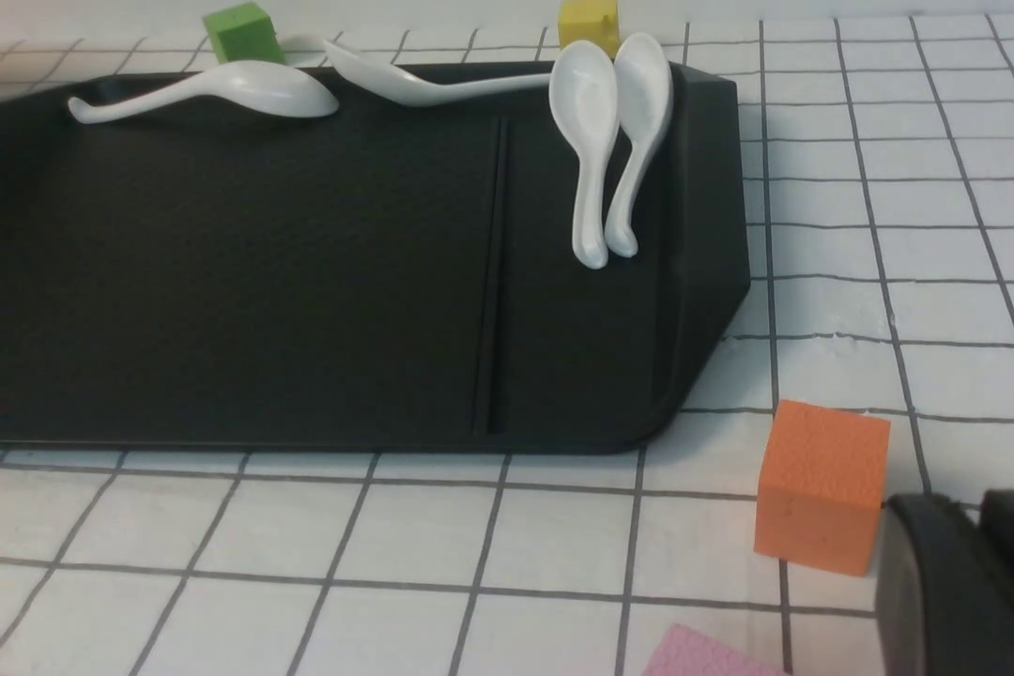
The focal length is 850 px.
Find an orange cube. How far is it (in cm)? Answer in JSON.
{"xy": [828, 444], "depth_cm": 24.5}
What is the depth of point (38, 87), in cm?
54.5
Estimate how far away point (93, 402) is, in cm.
33.2
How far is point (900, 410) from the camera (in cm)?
30.5
